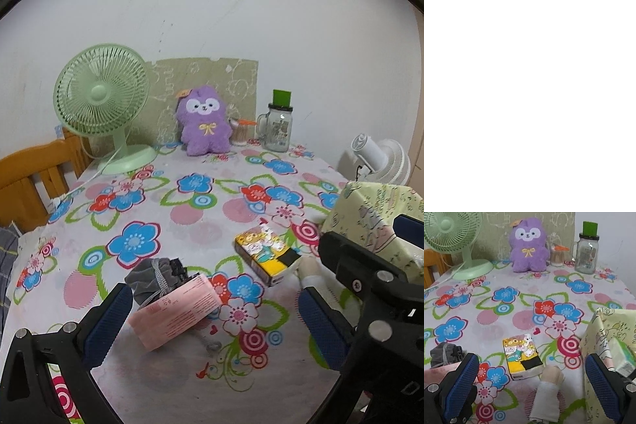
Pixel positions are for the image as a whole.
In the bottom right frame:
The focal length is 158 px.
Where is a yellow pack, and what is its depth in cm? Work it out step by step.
Location: (524, 356)
Edge pixels: (506, 360), (537, 353)
Span in the image = √((537 − 506)² + (360 − 353)²) = 32 px
Real span ≈ 5.0 cm
Distance = focal length × real span / span in the image = 158 × 5.0 / 32 = 24.7 cm
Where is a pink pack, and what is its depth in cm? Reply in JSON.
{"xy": [436, 373], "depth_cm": 20.0}
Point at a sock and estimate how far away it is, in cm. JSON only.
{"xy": [548, 394], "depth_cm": 19.5}
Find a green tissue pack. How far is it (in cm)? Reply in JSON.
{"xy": [625, 358], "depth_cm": 16.8}
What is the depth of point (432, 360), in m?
0.22
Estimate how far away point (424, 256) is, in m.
0.60
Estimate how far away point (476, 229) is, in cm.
41.5
